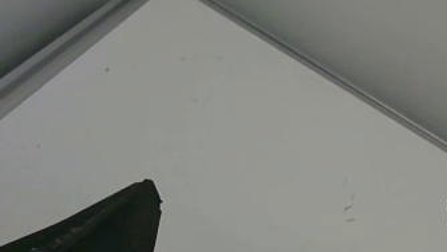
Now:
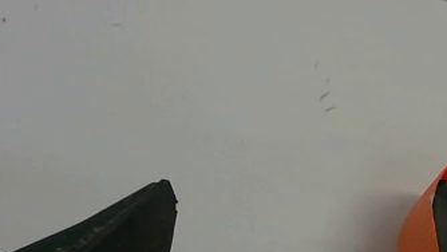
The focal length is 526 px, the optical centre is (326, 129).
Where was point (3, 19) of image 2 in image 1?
[106, 69]
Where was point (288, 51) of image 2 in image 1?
[324, 162]
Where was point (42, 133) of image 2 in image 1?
[115, 169]
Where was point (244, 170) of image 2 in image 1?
[271, 250]
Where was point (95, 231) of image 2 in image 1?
on the gripper
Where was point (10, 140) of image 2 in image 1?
[89, 167]
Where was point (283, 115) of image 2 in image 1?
[311, 214]
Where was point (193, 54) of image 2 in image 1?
[248, 142]
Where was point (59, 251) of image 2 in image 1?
on the gripper
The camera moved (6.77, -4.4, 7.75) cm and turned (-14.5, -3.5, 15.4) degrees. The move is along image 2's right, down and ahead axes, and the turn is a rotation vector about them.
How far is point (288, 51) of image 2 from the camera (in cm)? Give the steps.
Match in image 1: (324, 162)
Lens distortion: small
Corrected for the turn = (324, 162) rotated by (14.5, 3.5, -15.4) degrees = (347, 24)
Disparity in x = 347 - 288 = 59 px
Pixels from centre = 347 - 326 = 21 px
Depth = (focal length * move right - pixels from centre * move ahead) / disparity = (526 * 6.77 - 21 * 7.75) / 59 = (3561.02 - 162.75) / 59 = 3398.27 / 59 = 57.6 cm
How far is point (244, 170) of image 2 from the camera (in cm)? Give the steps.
Match in image 1: (271, 250)
Lens distortion: small
Corrected for the turn = (271, 250) rotated by (14.5, 3.5, -15.4) degrees = (320, 122)
Disparity in x = 320 - 244 = 76 px
Pixels from centre = 320 - 326 = -6 px
Depth = (focal length * move right - pixels from centre * move ahead) / disparity = (526 * 6.77 - (-6) * 7.75) / 76 = (3561.02 - (-46.5)) / 76 = 3607.52 / 76 = 47.5 cm
